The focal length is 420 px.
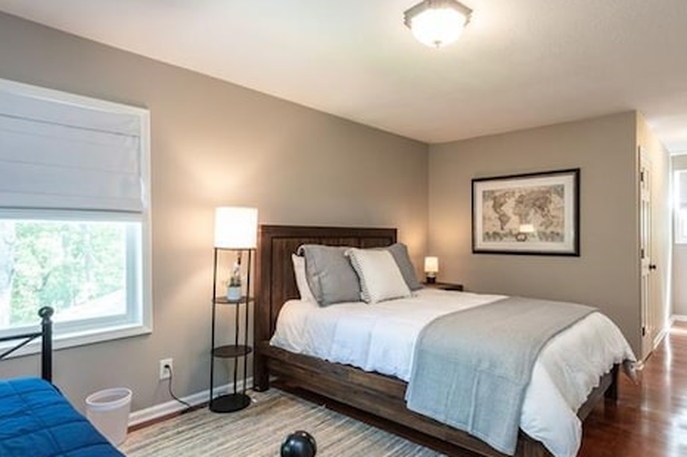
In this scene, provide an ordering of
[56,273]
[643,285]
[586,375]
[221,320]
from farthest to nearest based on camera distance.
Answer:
[643,285] > [221,320] > [56,273] > [586,375]

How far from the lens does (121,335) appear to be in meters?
2.78

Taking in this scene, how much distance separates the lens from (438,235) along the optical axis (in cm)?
540

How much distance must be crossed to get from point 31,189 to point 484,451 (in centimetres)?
289

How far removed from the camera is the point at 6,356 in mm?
2242

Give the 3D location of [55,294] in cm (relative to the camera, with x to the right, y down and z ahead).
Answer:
(-178, 42, 268)

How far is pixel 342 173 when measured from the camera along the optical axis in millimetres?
4363

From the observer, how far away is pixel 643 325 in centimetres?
387

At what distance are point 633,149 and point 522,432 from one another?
317cm

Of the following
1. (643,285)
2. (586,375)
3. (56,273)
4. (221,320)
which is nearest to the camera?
(586,375)

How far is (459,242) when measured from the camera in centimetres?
518

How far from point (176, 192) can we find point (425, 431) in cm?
232

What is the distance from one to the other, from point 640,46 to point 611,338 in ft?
6.16

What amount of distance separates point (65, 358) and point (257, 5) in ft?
7.60

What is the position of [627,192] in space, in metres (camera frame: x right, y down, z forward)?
(2.67, -0.33, 3.86)

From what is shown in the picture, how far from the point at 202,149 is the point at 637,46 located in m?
3.00

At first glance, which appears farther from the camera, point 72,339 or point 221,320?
point 221,320

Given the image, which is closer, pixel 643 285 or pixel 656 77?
pixel 656 77

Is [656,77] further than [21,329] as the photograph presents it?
Yes

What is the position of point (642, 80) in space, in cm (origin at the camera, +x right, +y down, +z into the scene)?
(227, -111, 318)

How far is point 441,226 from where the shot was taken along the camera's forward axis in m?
5.37

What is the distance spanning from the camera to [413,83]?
3.37 m

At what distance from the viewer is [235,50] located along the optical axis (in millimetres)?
2893
